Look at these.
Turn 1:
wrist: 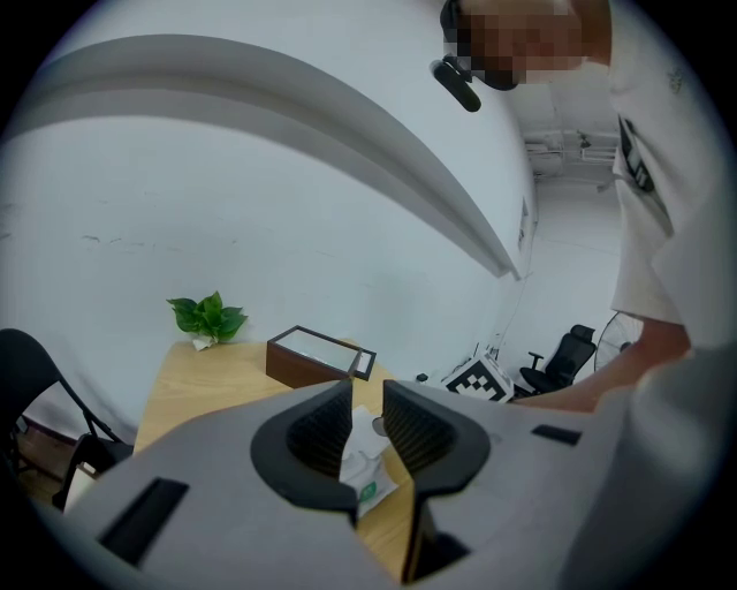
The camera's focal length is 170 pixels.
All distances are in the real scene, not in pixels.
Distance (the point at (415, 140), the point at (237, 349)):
86 centimetres
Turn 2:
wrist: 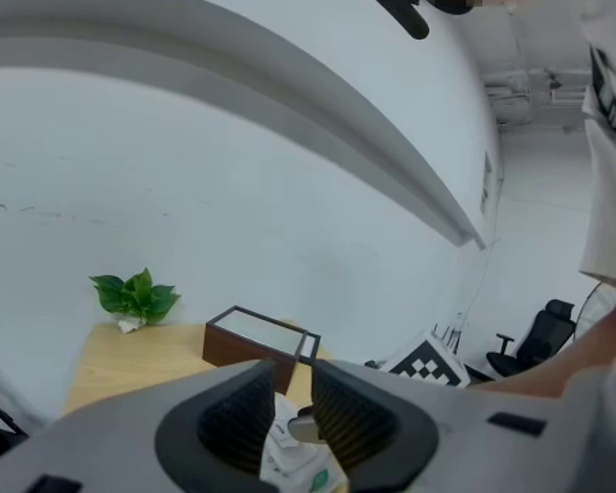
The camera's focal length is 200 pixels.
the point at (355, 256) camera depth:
88 centimetres
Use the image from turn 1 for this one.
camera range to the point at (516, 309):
198 centimetres
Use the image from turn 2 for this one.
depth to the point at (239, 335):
38 centimetres
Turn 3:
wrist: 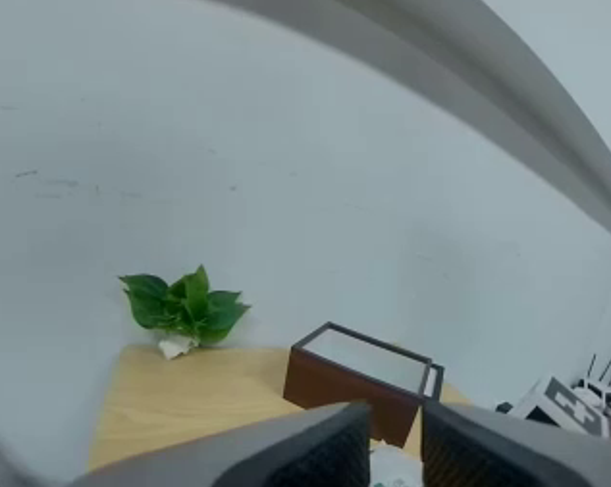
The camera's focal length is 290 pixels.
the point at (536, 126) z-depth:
69 centimetres
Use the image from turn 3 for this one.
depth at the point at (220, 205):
53 centimetres
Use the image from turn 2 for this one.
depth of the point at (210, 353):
39 centimetres
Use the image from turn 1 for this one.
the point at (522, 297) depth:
195 centimetres
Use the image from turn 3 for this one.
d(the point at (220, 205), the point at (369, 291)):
36 centimetres
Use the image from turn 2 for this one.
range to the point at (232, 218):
55 centimetres
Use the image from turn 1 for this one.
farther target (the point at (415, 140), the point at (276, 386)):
the point at (415, 140)
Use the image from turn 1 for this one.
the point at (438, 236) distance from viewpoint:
88 centimetres
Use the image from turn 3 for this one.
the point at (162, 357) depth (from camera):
50 centimetres
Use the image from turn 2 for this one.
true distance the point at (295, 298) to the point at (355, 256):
33 centimetres
